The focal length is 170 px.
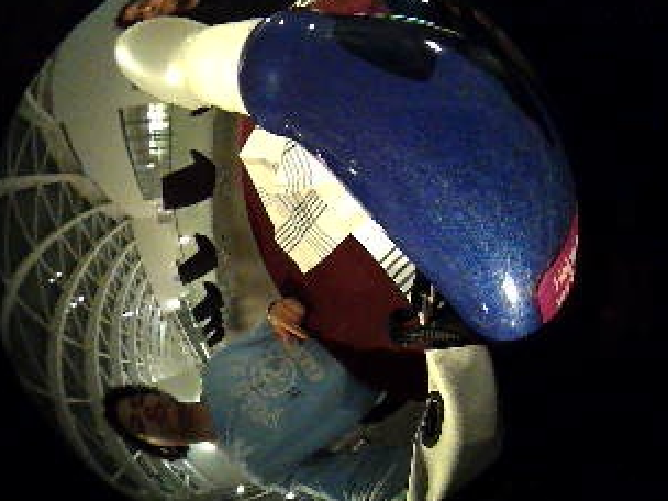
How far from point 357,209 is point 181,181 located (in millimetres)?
2095

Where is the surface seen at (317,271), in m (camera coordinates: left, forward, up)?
(0.030, 0.317, -0.039)

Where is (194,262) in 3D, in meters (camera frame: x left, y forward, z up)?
(1.937, 1.879, -0.201)

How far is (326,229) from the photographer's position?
0.271 m

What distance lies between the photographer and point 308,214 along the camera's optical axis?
280mm

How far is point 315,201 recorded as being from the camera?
0.263 metres

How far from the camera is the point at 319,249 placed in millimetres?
293

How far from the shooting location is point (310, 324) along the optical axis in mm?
383

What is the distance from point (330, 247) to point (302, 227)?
65 mm

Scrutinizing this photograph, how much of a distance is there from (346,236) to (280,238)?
14.2cm

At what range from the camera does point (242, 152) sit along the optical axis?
29.5cm

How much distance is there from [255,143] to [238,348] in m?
0.544

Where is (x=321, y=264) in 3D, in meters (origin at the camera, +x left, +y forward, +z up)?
(0.021, 0.305, -0.026)

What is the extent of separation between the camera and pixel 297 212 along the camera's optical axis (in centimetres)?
29.4

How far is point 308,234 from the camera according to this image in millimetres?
295

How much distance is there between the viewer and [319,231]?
0.915 ft

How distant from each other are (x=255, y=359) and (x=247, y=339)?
85 mm

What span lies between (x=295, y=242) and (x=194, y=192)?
2.078 m
